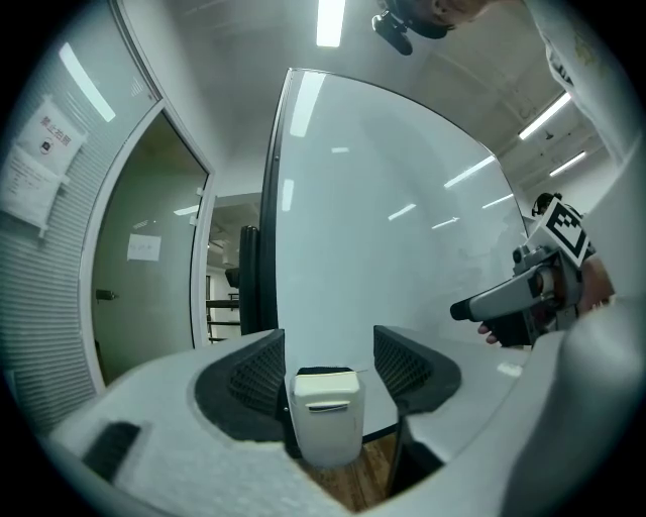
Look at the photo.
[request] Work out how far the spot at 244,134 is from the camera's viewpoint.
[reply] Its depth is about 1551 mm.
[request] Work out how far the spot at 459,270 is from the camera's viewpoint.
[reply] Its depth is about 230 mm.
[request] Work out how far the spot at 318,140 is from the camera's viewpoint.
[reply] Its depth is about 222 mm.
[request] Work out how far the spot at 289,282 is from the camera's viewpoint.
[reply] Its depth is about 172 mm.
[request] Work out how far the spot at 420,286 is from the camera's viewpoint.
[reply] Its depth is about 208 mm.
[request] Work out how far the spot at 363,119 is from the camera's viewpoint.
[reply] Its depth is about 262 mm.
